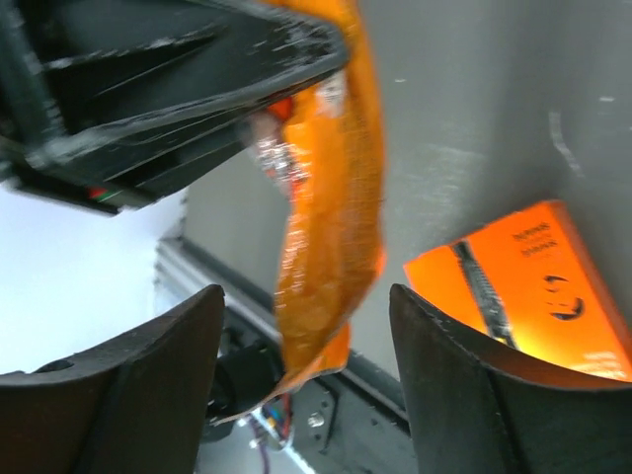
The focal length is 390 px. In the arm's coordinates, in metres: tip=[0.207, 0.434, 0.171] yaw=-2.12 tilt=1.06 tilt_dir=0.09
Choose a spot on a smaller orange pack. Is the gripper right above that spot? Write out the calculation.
Smaller orange pack: pixel (520, 280)
Spot straight below the gripper: (461, 260)
Offset right in the picture ≈ 0.034 m
Offset up in the picture ≈ -0.008 m
Picture right, in the arm's axes = (cos(yaw), sin(yaw)) = (cos(-2.12), sin(-2.12)) = (-0.522, -0.853)
Picture up, in the arm's axes = (-sin(yaw), cos(yaw)) = (0.853, -0.522)
Move = offset right * picture right + offset up * picture up = 0.034 * (-0.522, -0.853) + (-0.008) * (0.853, -0.522) = (-0.025, -0.025) m
Target = tip + move = (0.207, 0.434) + (-0.025, -0.025) = (0.182, 0.409) m
Length of the move = sqrt((-0.025)^2 + (-0.025)^2) = 0.035 m
Lined up (within 0.02 m)? 0.035 >= 0.02, so no
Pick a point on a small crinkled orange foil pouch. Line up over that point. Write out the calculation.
Small crinkled orange foil pouch: pixel (332, 257)
Spot straight below the gripper: (461, 260)
Offset right in the picture ≈ 0.036 m (measured parallel to the ground, though from here the point appears left of the landing spot)
Offset up in the picture ≈ 0.020 m
Picture right, in the arm's axes = (cos(yaw), sin(yaw)) = (cos(-2.12), sin(-2.12)) = (-0.522, -0.853)
Picture up, in the arm's axes = (-sin(yaw), cos(yaw)) = (0.853, -0.522)
Move = offset right * picture right + offset up * picture up = 0.036 * (-0.522, -0.853) + 0.020 * (0.853, -0.522) = (-0.002, -0.041) m
Target = tip + move = (0.207, 0.434) + (-0.002, -0.041) = (0.205, 0.393) m
Length of the move = sqrt((-0.002)^2 + (-0.041)^2) = 0.041 m
Already lined up (within 0.02 m)? 0.041 >= 0.02, so no
